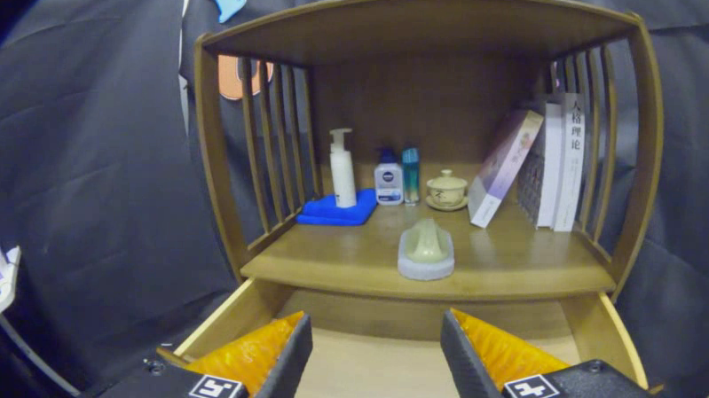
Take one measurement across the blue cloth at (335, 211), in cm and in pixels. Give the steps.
Actual size ≈ 16.4 cm
Edge pixels: (298, 219), (376, 204)
Size in pixels = sqrt((376 - 298)^2 + (219 - 204)^2) = 79 px
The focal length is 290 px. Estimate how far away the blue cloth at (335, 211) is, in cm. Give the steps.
Distance from the camera = focal length * actual size / size in pixels = 290 * 16.4 / 79 = 60.2 cm
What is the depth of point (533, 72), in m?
0.478
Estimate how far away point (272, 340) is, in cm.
10.7
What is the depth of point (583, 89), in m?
0.333
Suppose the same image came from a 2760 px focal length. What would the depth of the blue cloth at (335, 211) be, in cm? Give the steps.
Distance from the camera = focal length * actual size / size in pixels = 2760 * 16.4 / 79 = 573.0 cm
